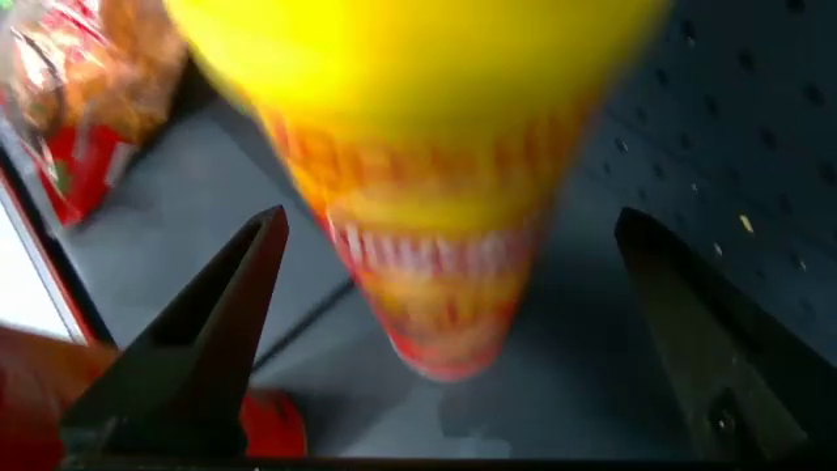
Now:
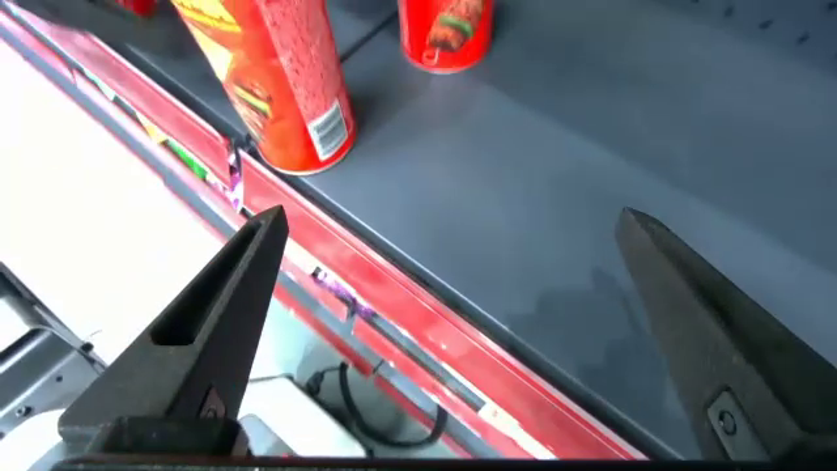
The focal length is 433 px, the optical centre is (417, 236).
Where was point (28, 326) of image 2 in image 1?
out of view
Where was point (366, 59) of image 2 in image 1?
[334, 326]
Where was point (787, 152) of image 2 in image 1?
out of view
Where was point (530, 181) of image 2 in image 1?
out of view
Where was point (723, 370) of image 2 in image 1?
on the gripper
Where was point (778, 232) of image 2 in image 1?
out of view
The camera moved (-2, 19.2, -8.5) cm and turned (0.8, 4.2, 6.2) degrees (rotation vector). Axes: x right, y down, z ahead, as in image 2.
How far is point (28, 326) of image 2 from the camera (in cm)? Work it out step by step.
Same point in image 1: out of view, so can't triangulate
Estimated depth ≈ 38.9 cm
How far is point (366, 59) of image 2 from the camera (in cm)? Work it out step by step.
Same point in image 1: (334, 326)
Lens distortion: small
Without the rotation = (334, 326) rotated by (-0.8, -4.2, -6.2) degrees = (311, 344)
Parallax in y = 344 − 59 = 285 px
Pixels from centre = 344 − 236 = 108 px
Depth = (focal length × move down − pixels from centre × move ahead) ÷ parallax = (433 × 19.2 − 108 × (-8.5)) ÷ 285 = (8313.6 − (-918)) ÷ 285 = 9231.6 ÷ 285 = 32.4 cm
